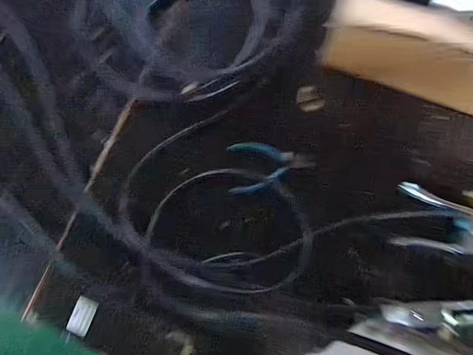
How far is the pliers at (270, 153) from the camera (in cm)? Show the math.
Edge pixels: (229, 191), (315, 163)
Real size across the line of sight ≈ 13.0 cm
Apparent size = √((315 − 229)² + (191 − 163)²) = 90 px
Focal length ≈ 310 px
Distance from the camera = focal length × real size / apparent size = 310 × 13.0 / 90 = 44.8 cm
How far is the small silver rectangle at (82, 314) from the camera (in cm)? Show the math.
Edge pixels: (90, 298), (74, 334)
Real size across the line of sight ≈ 5.7 cm
Apparent size = √((90 − 74)² + (334 − 298)²) = 39 px
Distance from the camera = focal length × real size / apparent size = 310 × 5.7 / 39 = 45.3 cm
